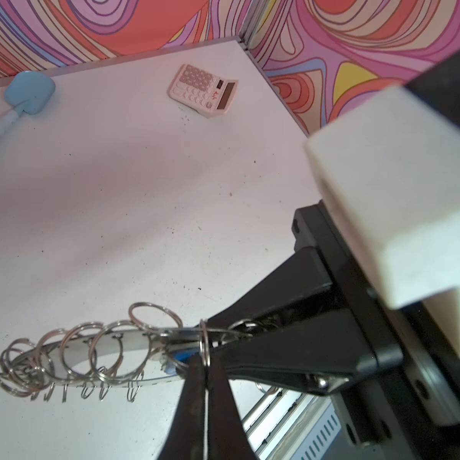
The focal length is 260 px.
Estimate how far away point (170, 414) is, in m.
0.39
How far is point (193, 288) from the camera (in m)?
0.47
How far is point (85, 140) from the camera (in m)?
0.50
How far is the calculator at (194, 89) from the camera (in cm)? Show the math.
Real span: about 14.9 cm
Opposite edges: (172, 82), (231, 101)
Span in the image = sqrt((231 - 172)^2 + (101 - 82)^2) = 62 px
Distance = focal length * real span / span in the image = 260 * 14.9 / 62 = 62.5 cm
